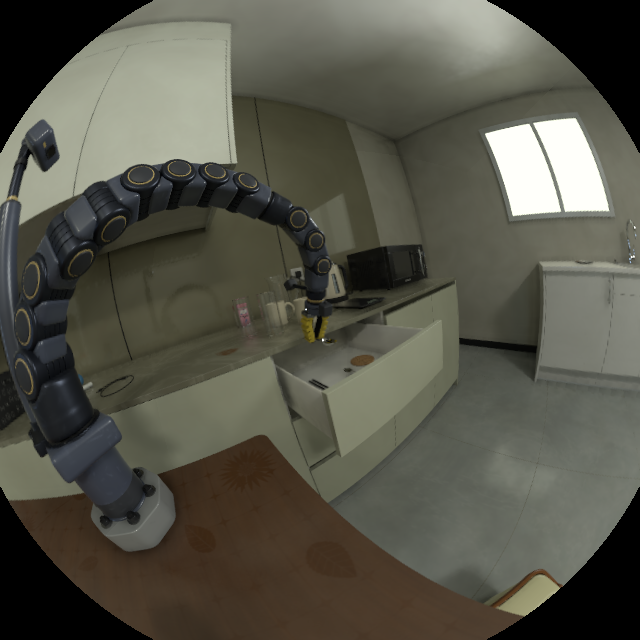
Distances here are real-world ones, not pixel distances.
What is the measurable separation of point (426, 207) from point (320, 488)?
2.67m

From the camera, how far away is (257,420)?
22.30 inches

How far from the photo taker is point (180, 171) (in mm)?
193

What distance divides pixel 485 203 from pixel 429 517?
2481mm

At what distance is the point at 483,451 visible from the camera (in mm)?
804

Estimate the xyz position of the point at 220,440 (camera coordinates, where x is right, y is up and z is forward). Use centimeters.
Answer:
(-27.9, -33.8, 50.1)

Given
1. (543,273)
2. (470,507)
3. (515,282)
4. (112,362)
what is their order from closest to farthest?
(470,507), (112,362), (543,273), (515,282)

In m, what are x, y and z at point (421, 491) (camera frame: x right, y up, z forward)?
(0.491, -0.829, 0.738)

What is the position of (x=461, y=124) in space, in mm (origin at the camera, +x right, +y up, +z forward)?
(1472, 2034, 1245)

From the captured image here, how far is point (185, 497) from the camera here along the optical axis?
8.82 inches

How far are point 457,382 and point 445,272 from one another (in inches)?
49.40

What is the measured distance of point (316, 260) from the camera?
1.343ft

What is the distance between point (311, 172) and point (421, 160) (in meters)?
1.51

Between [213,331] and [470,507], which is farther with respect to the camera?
[213,331]

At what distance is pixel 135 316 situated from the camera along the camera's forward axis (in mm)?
813

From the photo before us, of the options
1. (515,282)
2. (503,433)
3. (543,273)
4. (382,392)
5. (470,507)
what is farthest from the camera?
(515,282)

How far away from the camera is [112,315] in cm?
73.4

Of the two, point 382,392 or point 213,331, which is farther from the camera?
point 213,331

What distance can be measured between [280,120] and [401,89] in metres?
1.11

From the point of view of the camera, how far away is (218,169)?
9.34 inches

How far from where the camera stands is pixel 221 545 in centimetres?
14.8

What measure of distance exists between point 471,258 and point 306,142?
191.0 centimetres

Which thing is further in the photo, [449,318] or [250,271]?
[449,318]
